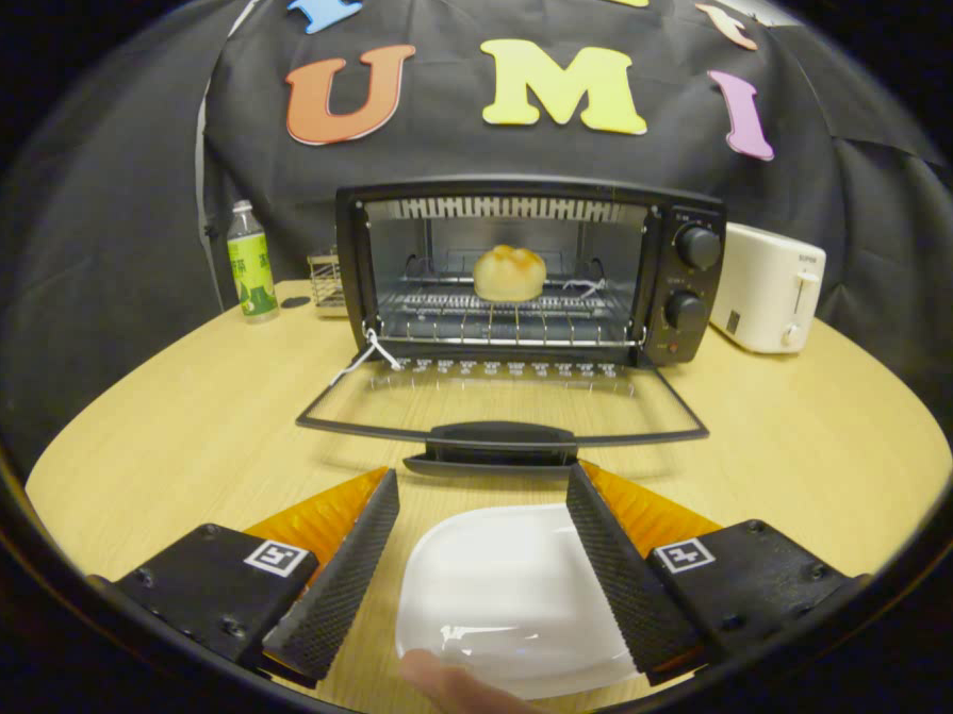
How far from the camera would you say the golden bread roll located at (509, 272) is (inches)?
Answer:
About 11.0 in from the camera.
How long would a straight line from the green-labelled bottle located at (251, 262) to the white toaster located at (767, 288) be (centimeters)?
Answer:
I'd say 66.8 cm.
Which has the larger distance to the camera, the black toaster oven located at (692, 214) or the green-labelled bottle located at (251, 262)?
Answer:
That would be the green-labelled bottle.
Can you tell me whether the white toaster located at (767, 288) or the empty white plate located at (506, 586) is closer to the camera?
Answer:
The empty white plate, I think.
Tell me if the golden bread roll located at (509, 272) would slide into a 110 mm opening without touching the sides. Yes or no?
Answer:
yes
